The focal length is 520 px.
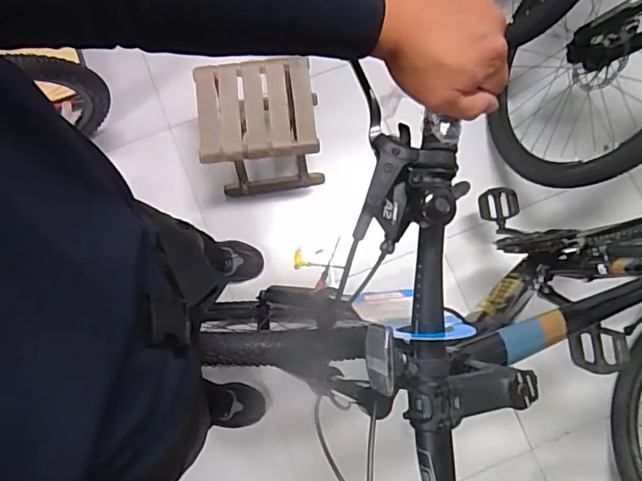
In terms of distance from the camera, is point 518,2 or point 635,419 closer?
point 635,419

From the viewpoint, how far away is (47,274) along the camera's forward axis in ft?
0.949

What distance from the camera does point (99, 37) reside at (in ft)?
1.164

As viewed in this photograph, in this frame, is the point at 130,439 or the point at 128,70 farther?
the point at 128,70

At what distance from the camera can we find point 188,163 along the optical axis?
1.470 m

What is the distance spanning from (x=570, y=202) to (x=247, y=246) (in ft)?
2.978

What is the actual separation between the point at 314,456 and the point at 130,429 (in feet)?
3.546

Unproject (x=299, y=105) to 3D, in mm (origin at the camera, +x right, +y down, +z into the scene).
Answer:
(-55, -336, 1270)

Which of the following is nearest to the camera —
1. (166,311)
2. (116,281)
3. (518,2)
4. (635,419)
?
(116,281)

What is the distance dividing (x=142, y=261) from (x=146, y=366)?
78mm

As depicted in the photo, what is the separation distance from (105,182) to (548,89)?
4.141 ft

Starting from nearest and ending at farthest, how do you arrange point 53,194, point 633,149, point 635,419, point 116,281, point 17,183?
point 17,183 < point 53,194 < point 116,281 < point 633,149 < point 635,419

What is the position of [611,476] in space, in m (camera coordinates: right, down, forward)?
(0.752, 0.611, 1.381)

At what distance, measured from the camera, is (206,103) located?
1324 mm

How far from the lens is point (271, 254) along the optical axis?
146.1 centimetres

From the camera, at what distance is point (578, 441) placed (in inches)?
54.69

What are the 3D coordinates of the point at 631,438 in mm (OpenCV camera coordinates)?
(772, 492, 1327)

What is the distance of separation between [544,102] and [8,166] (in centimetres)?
138.0

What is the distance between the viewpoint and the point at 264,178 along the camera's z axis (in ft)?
4.759

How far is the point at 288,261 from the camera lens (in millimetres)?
1456

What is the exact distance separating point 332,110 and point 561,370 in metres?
0.908

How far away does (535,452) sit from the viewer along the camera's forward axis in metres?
1.408

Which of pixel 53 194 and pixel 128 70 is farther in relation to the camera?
pixel 128 70
